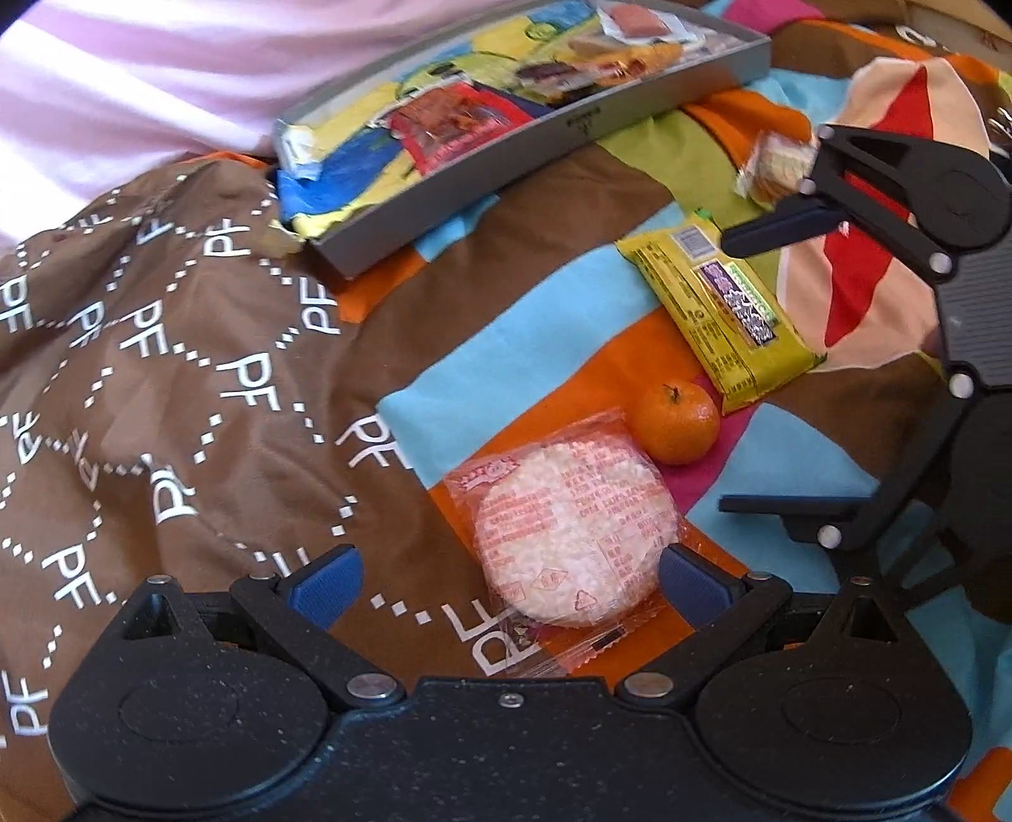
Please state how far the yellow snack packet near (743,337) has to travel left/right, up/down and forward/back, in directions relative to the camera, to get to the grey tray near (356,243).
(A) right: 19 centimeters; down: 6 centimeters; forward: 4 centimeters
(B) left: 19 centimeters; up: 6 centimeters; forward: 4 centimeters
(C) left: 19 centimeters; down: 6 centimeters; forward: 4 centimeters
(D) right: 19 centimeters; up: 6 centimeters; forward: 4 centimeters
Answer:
B
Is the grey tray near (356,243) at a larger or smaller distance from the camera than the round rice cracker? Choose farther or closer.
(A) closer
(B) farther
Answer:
B
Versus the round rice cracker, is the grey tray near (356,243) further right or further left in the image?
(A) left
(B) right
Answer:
A
